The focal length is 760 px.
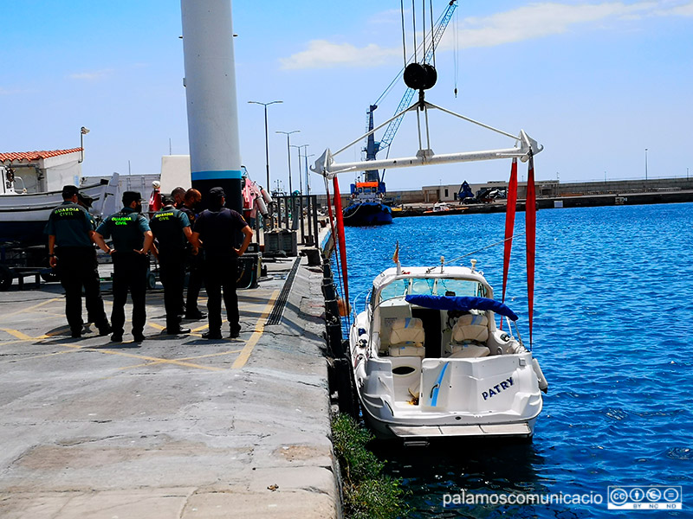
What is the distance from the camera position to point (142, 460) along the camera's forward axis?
5.92 m

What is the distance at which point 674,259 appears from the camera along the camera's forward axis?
40.6m

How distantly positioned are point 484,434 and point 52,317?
838cm

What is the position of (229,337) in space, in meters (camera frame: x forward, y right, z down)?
(11.06, -1.72, 1.15)

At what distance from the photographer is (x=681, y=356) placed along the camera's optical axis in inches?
640

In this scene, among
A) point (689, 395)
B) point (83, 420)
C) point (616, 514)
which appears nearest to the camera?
point (83, 420)

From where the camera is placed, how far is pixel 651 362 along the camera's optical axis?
15852mm

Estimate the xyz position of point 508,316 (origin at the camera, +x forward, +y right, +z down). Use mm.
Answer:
(10344, 2209, 776)

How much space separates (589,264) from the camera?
3991 cm

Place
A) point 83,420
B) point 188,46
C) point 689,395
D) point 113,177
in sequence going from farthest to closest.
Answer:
point 113,177 > point 188,46 > point 689,395 > point 83,420

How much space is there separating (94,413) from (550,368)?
34.4 ft

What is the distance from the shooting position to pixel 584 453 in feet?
34.7

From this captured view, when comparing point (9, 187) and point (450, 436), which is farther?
point (9, 187)

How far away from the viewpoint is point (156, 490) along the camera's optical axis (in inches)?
208

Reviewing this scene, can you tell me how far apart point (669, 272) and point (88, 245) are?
2960cm

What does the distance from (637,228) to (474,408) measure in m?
71.1

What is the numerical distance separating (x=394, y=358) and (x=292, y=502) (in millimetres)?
6134

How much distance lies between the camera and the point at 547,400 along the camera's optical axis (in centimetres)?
1318

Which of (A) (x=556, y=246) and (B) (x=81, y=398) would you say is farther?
(A) (x=556, y=246)

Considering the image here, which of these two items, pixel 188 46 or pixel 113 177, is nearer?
pixel 188 46

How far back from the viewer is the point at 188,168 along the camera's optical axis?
80.7ft

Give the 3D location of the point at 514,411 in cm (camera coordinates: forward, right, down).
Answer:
(967, 214, 194)

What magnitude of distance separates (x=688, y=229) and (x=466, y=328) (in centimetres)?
6638
